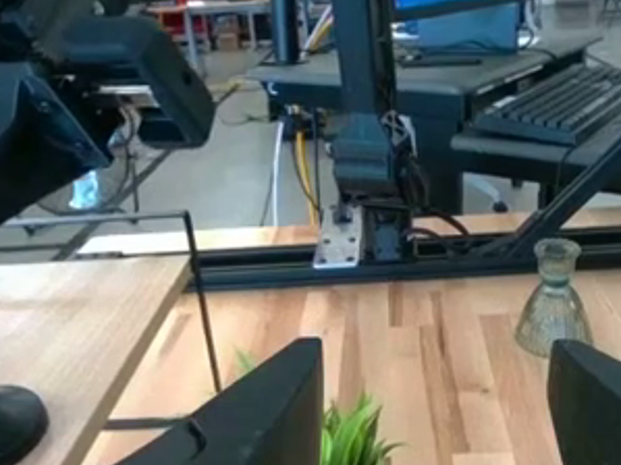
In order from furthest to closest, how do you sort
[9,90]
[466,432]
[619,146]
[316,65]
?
[316,65]
[619,146]
[466,432]
[9,90]

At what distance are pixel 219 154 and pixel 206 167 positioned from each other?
0.251m

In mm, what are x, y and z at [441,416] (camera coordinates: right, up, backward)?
(101, -140, -503)

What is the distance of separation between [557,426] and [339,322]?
553 millimetres

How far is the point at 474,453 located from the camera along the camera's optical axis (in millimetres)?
463

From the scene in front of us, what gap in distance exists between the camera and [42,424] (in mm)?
314

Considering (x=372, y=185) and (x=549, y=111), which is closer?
(x=372, y=185)

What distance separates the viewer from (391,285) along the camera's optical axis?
2.309 ft

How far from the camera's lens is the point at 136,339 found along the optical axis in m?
0.383

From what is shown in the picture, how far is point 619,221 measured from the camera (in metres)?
0.756

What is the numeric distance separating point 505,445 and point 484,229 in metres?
0.369

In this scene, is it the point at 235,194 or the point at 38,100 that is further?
the point at 235,194

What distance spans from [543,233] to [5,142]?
0.558 meters

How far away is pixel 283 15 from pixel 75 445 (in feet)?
3.399

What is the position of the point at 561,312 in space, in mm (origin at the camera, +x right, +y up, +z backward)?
(218, -69, -562)

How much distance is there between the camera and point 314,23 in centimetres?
134.8

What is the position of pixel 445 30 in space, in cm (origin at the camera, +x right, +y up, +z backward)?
(25.9, 38.3, -126.4)

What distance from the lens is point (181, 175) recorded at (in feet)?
12.660

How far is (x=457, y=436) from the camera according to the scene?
1.578 ft

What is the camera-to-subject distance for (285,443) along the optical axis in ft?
0.257

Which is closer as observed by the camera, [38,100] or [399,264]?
[38,100]

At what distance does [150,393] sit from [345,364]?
0.167 metres

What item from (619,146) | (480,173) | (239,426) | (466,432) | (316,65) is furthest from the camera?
(316,65)
